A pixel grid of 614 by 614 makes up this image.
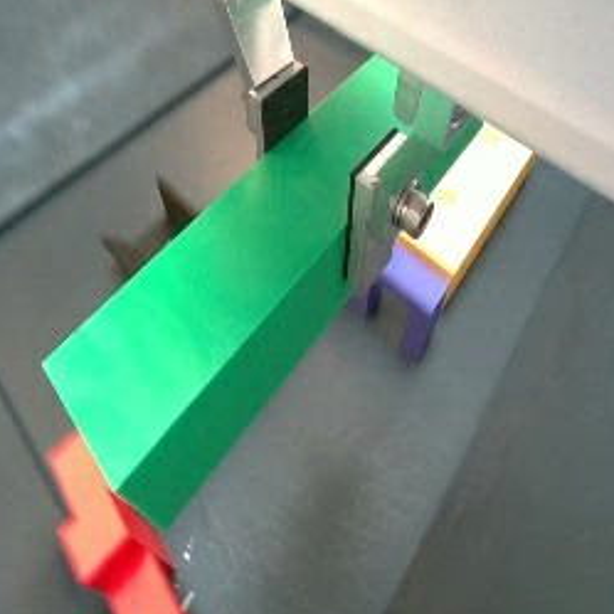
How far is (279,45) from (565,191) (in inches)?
19.27

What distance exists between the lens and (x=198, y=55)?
23.97 inches

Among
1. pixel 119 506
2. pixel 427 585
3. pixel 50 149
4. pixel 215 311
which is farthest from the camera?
pixel 50 149

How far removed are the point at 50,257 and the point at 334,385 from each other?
36.3cm

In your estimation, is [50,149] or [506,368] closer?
[506,368]

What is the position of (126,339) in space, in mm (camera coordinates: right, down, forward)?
(-55, 7, 116)

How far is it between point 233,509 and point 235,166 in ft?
1.116

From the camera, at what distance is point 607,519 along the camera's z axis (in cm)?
24.5

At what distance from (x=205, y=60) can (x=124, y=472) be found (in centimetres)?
62.3

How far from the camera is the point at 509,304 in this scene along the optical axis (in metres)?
0.418

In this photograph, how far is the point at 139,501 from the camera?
0.109 m

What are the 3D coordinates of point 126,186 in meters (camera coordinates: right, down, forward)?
(-0.243, -0.122, 0.513)

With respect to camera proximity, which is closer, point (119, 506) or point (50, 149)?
point (119, 506)

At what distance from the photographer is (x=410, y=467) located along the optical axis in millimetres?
343

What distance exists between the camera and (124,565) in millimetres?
244

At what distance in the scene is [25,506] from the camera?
1.034ft

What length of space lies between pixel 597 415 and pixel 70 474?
1.274 feet

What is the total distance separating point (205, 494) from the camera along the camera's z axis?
335 millimetres

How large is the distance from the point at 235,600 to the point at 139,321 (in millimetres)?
248

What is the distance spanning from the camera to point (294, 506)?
330 millimetres

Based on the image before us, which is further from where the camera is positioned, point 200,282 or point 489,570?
point 489,570

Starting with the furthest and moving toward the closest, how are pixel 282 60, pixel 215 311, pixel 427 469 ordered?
pixel 427 469
pixel 282 60
pixel 215 311

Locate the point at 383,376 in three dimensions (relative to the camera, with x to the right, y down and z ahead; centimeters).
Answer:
(7.6, 5.2, 38.3)
